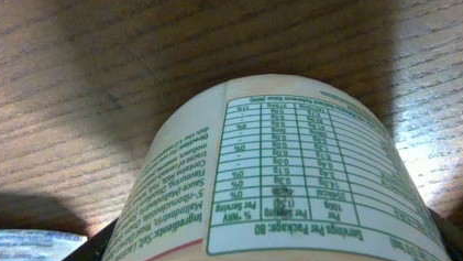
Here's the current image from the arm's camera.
Q: Say how the jaws should travel, in their own frame, to arrive at the rounded labelled container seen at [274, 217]. [mm]
A: 2 to the right, then 36 up, then 32 back
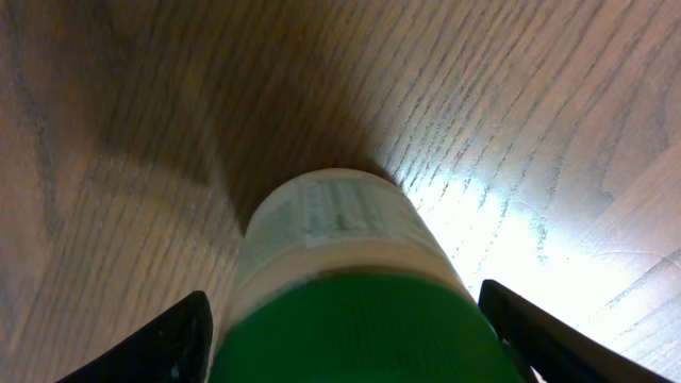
Q: Say how the jaws should travel, in their own frame, to arrive at the rounded labelled container seen at [353, 309]. [mm]
A: 3 to the right, then 27 up, then 26 back
